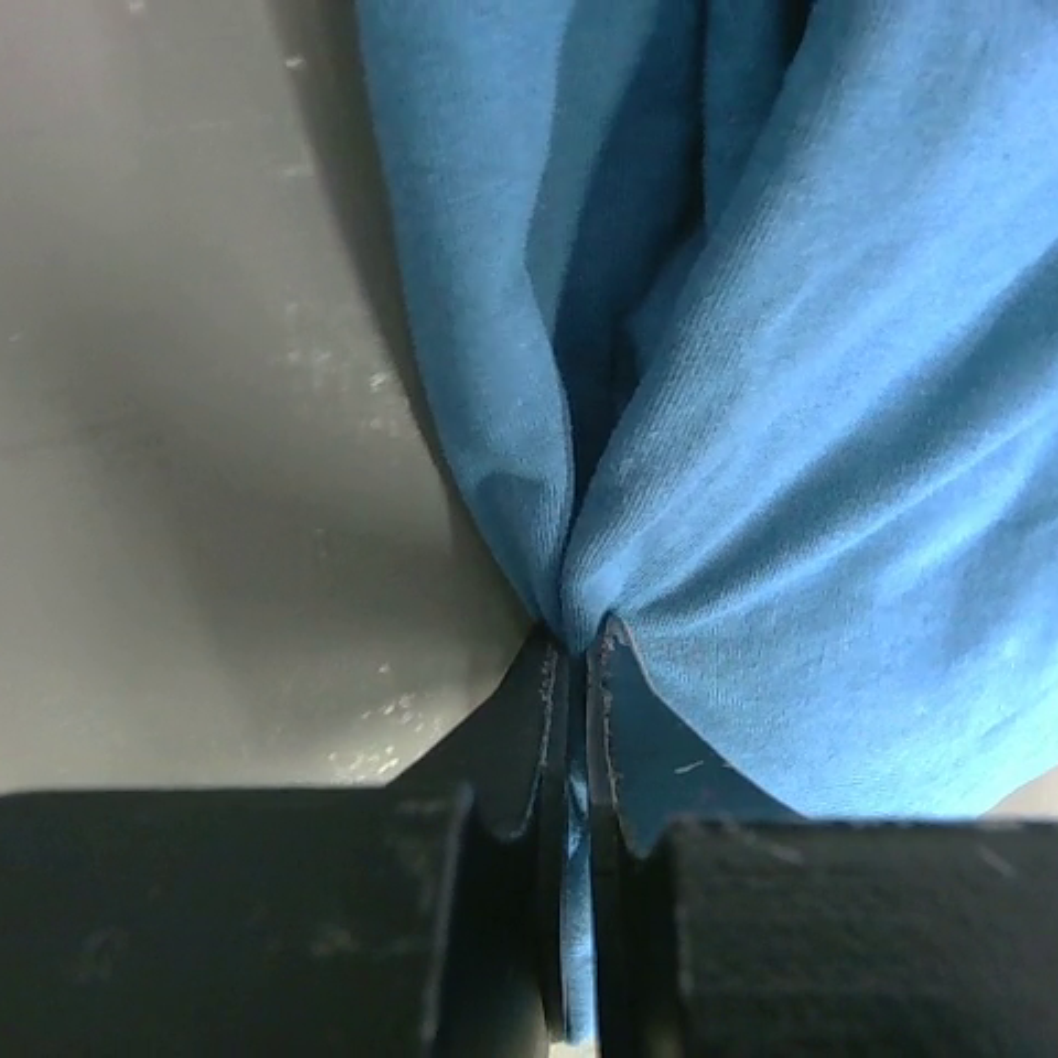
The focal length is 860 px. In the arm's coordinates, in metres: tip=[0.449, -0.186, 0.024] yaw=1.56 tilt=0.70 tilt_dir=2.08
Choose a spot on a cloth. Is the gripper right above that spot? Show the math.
Cloth: at (823, 318)
Where the gripper would land: (568, 632)
Error right in the image ≈ 0.030 m
Error up in the image ≈ 0.055 m
Image right, in the arm's axes = (cos(yaw), sin(yaw)) = (cos(1.56), sin(1.56)) = (0.011, 1.000)
Image up, in the arm's axes = (-sin(yaw), cos(yaw)) = (-1.000, 0.011)
Move = error right × image right + error up × image up = 0.030 × (0.011, 1.000) + 0.055 × (-1.000, 0.011) = (-0.055, 0.031) m
New position = tip + move = (0.449, -0.186) + (-0.055, 0.031) = (0.394, -0.155) m
Distance to move = √((-0.055)² + 0.031²) = 0.063 m
Lined up (within 0.02 m)? 0.063 ≥ 0.02, so no
